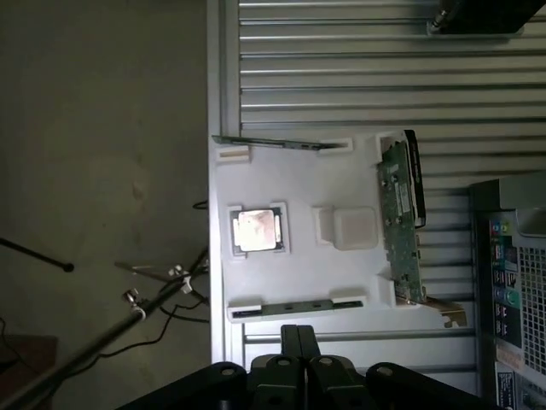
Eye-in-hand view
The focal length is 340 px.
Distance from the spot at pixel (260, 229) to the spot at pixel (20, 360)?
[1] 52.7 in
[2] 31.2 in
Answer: [1] 52.7 in
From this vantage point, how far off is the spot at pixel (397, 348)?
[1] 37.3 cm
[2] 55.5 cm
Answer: [1] 37.3 cm
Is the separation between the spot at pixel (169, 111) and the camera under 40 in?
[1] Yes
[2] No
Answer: [2] No
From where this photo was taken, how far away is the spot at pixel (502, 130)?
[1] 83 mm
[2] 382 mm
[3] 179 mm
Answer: [2] 382 mm
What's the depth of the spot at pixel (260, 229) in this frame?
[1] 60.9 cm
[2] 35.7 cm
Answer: [2] 35.7 cm
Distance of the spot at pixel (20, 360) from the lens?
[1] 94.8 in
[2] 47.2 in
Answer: [2] 47.2 in
